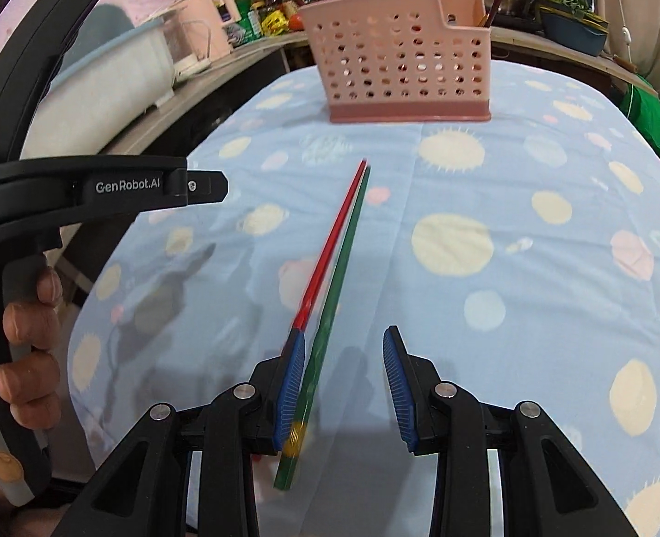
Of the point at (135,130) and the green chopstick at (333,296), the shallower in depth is the green chopstick at (333,296).
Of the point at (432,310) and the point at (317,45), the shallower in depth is the point at (432,310).
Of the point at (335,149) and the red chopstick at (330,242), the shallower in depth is the red chopstick at (330,242).
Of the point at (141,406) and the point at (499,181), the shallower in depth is the point at (141,406).
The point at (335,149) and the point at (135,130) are 37 centimeters apart.
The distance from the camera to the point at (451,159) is 22 centimeters.
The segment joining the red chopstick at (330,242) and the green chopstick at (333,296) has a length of 4 centimeters.
